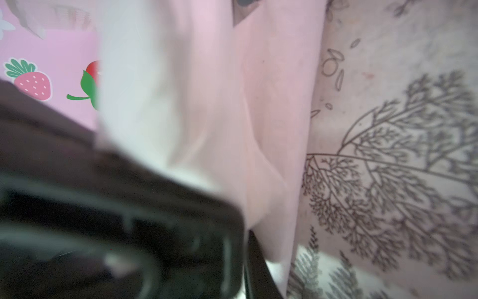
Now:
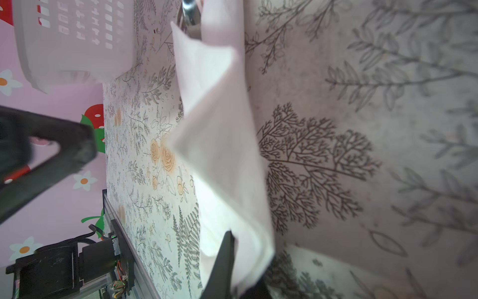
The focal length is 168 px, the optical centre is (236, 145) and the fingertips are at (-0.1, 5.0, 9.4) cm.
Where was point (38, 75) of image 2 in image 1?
[26, 8]
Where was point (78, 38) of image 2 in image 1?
out of view
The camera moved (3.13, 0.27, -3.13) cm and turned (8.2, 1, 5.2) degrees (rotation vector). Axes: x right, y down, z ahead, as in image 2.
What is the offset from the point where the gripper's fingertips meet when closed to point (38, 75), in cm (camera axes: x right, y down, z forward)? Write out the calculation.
Same point in image 1: (26, 8)
Lens distortion: small, but non-square pixels can throw off triangulation
Estimated depth ≈ 17.9 cm
Right of the camera ≈ -21.3 cm
Down from the camera ≈ -7.1 cm
From the fingertips = (right, down, depth) - fingertips = (-21.3, -7.1, 17.9) - (-0.1, 5.0, 9.4) = (-21.2, -12.1, 8.5) cm
Between the fingers? no
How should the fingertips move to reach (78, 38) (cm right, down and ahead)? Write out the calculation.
Same point in image 1: out of view, so can't triangulate
Estimated depth ≈ 18.9 cm
Right of the camera ≈ -17.9 cm
Down from the camera ≈ -11.3 cm
From the fingertips = (right, down, depth) - fingertips = (-17.9, -11.3, 18.9) - (-0.1, 5.0, 9.4) = (-17.8, -16.3, 9.5) cm
Between the fingers? no
